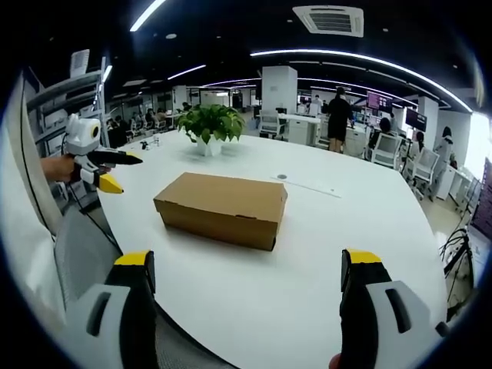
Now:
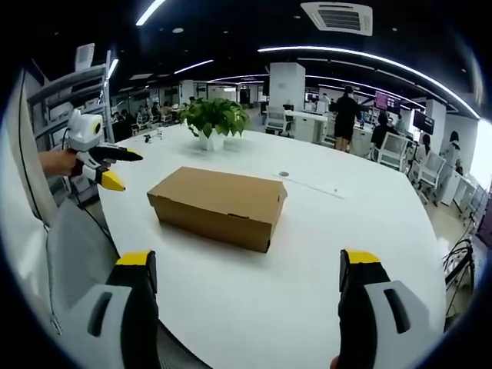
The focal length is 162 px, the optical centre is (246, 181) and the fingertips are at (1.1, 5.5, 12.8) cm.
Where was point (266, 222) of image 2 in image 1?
[273, 221]
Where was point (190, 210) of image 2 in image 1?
[196, 213]
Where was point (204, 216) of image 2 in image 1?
[211, 218]
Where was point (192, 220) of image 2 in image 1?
[199, 223]
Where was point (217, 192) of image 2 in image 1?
[223, 195]
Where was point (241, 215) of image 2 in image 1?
[248, 216]
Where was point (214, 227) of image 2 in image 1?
[221, 228]
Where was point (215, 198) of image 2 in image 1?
[221, 201]
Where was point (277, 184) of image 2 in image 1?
[278, 186]
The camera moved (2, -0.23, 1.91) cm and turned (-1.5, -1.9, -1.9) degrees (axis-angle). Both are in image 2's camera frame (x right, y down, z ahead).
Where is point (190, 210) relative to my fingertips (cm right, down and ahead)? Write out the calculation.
Match in image 1: (196, 213)
Lens distortion: too large to triangulate
Depth by eye ≈ 31.1 cm
Right of the camera ≈ -11.4 cm
Down from the camera ≈ 5.8 cm
From the fingertips = (right, down, depth) - fingertips = (-11.4, 5.8, 31.1) - (1.1, 5.5, 12.8) = (-12.5, 0.3, 18.3) cm
Between the fingers? no
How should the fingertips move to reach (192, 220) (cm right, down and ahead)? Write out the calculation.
Match in image 1: (199, 223)
Lens distortion: small
With the camera's turn undone = (199, 223) rotated by (1.5, 1.9, 1.9) degrees = (204, 217)
Parallax in x = 204 - 192 = 12 px
Pixels from centre = 204 - 246 = -42 px
Depth = (focal length · move right - pixels from centre · move ahead) / parallax = (162 · 2 - (-42) · 1.91) / 12 = (324 - (-80.22)) / 12 = 404.22 / 12 = 33.7 cm
Right of the camera ≈ -11.9 cm
Down from the camera ≈ 8.5 cm
From the fingertips = (right, down, depth) - fingertips = (-11.9, 8.5, 33.7) - (1.1, 5.5, 12.8) = (-13.0, 3.0, 20.9) cm
Between the fingers? no
